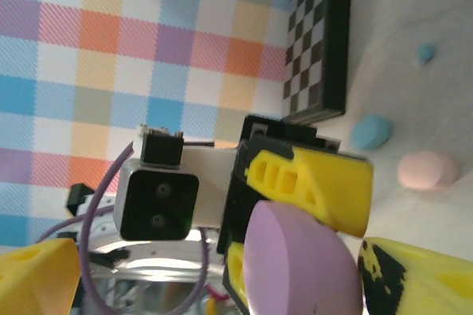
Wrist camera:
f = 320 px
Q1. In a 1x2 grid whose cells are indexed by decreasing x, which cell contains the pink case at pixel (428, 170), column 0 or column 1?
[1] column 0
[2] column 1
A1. 1

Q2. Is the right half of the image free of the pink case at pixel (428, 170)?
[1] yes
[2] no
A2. 2

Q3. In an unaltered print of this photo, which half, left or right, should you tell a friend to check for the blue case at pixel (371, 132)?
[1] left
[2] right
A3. 2

